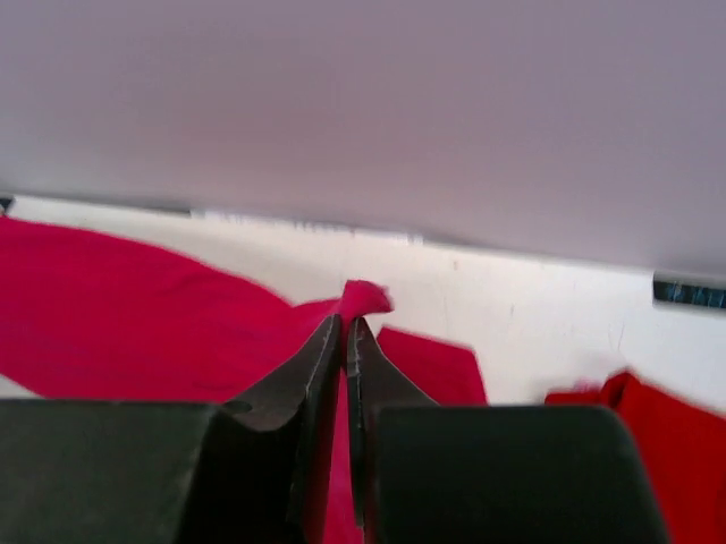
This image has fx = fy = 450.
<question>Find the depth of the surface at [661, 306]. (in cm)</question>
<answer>44.8cm</answer>
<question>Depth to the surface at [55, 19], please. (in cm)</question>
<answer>34.5cm</answer>
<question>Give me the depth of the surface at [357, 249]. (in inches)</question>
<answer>21.0in</answer>
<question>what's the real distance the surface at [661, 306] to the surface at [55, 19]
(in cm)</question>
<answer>60.3cm</answer>
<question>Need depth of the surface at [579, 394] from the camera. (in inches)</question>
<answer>15.1in</answer>
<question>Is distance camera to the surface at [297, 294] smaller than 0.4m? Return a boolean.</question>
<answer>False</answer>
